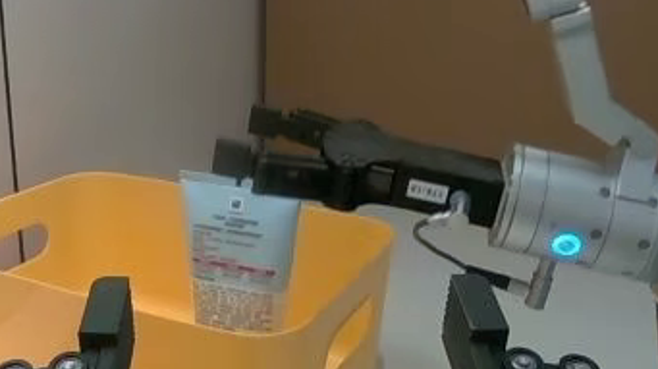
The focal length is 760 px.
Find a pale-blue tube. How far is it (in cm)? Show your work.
Location: (240, 254)
Edge pixels: (189, 249), (294, 259)
Apparent size = sqrt((294 - 189)^2 + (259 - 249)^2) = 105 px
True size ≈ 6.5 cm
Depth = focal length * true size / apparent size = 760 * 6.5 / 105 = 47.0 cm
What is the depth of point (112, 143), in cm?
74.9
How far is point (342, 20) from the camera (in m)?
0.94
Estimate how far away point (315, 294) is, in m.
0.60
